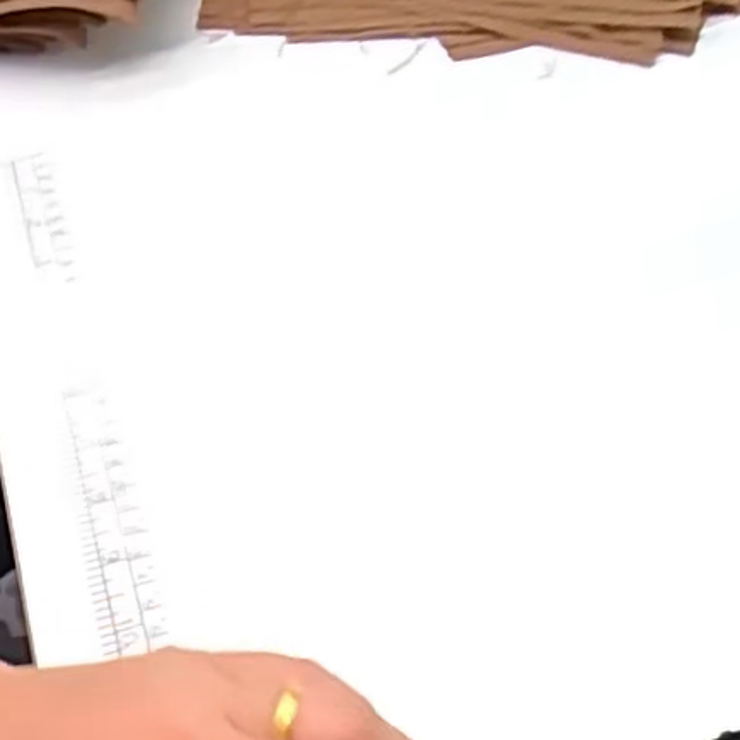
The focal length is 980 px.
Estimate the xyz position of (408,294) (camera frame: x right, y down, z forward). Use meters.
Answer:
(0.022, -0.043, 0.572)

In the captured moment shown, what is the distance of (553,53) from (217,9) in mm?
176

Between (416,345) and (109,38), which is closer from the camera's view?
(109,38)

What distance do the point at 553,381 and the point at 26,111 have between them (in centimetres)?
32.7

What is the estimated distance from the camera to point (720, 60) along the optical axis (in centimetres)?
50.9

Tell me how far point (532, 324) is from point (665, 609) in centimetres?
19.0

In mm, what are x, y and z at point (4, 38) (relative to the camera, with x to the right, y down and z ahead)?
(-185, -167, 493)

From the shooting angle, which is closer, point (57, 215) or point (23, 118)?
point (57, 215)

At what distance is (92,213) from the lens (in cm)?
53.5

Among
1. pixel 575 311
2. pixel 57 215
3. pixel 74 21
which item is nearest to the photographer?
pixel 57 215

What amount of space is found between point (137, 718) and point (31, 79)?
1.259ft

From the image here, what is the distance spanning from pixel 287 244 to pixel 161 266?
0.074 metres

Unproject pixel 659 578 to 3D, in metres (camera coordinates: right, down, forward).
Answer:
(0.173, 0.126, 0.595)

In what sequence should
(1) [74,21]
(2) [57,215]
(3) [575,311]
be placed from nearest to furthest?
(2) [57,215]
(1) [74,21]
(3) [575,311]

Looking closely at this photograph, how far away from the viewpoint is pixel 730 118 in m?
0.522

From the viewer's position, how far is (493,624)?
2.001 feet

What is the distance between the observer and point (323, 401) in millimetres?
599

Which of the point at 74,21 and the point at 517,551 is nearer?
the point at 74,21

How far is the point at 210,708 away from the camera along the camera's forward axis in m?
0.222

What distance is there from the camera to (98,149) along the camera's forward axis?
0.511 meters

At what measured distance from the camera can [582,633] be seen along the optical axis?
608 mm

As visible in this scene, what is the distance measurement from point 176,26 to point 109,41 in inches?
1.38

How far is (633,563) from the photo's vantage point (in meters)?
0.597
